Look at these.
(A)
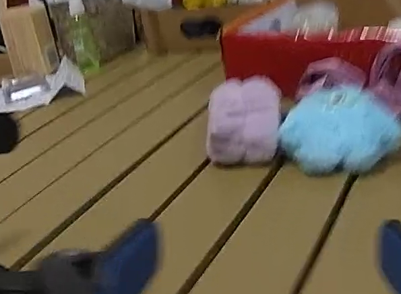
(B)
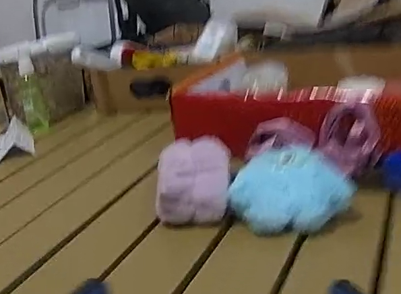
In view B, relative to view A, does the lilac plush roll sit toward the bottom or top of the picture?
bottom
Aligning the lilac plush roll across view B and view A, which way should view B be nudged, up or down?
up
